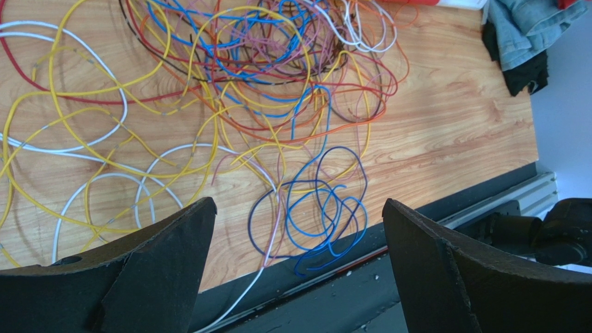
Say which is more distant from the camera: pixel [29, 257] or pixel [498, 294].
Probably pixel [29, 257].
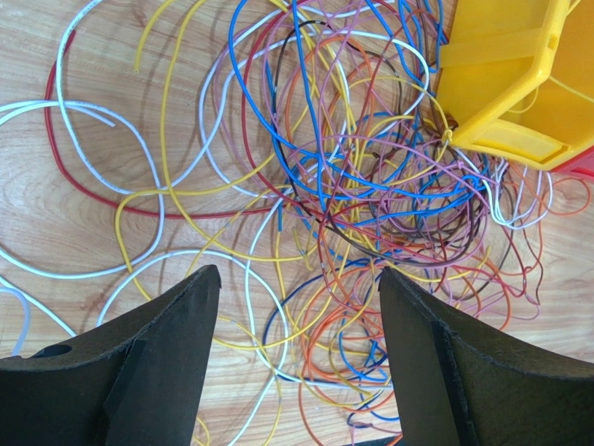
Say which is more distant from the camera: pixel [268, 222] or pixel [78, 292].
Probably pixel [268, 222].
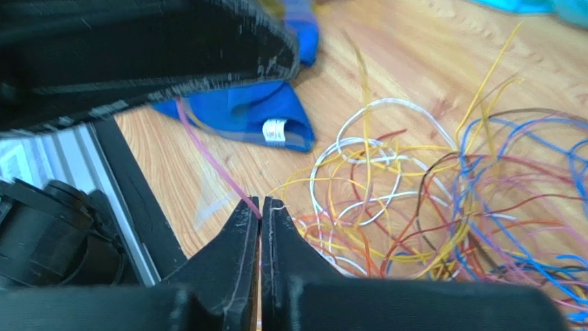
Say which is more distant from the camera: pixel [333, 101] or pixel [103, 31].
Probably pixel [333, 101].
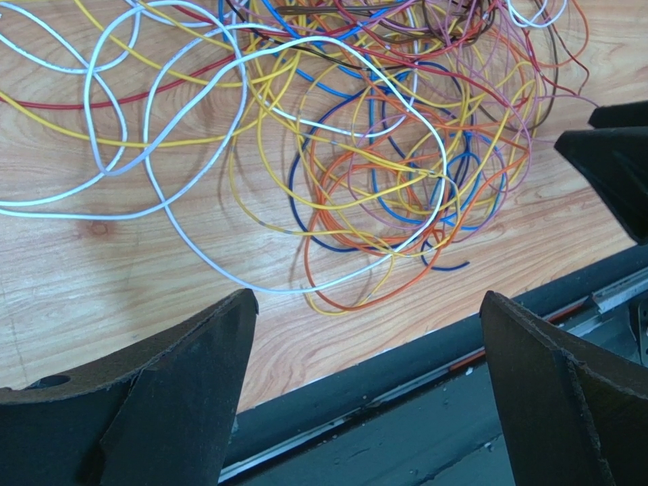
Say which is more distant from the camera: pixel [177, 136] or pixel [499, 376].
Probably pixel [177, 136].
